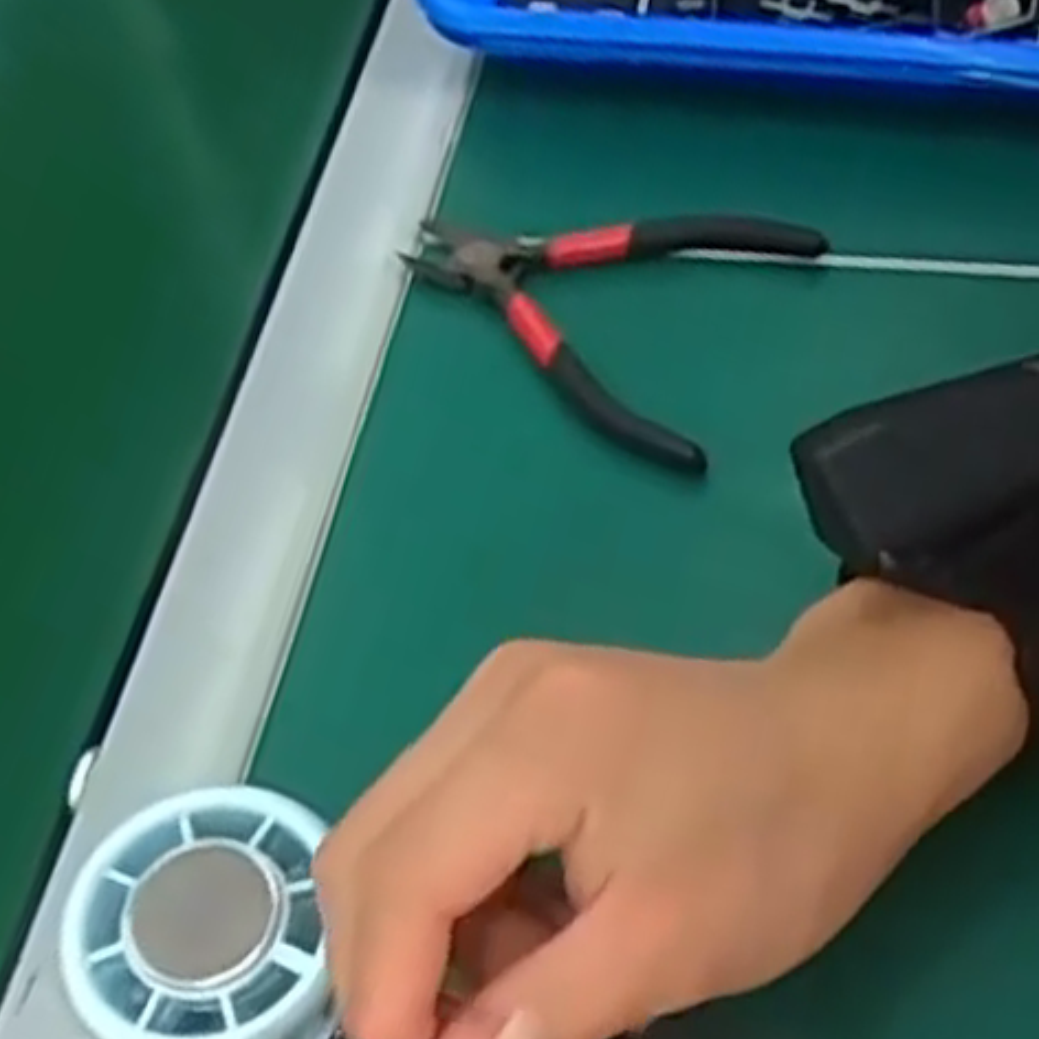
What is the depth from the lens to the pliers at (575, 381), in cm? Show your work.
Edges: (406, 255), (828, 252)
True size across the line of sight ≈ 12.6 cm
Size in the image = √((828 − 406)² + (255 − 252)²) = 422 px
Focal length ≈ 1460 px
Depth = focal length × true size / size in the image = 1460 × 12.6 / 422 = 43.6 cm
